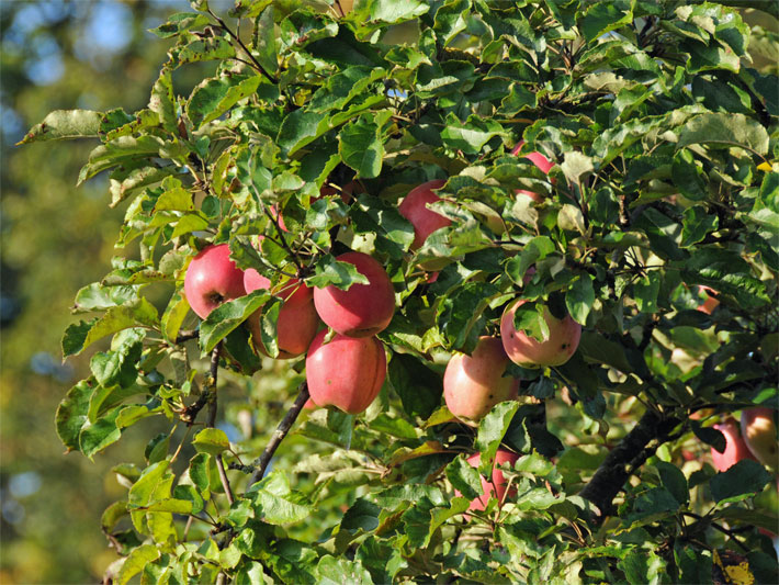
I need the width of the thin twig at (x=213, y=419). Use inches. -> 0.3 in.
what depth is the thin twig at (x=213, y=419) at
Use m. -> 1.301 m.
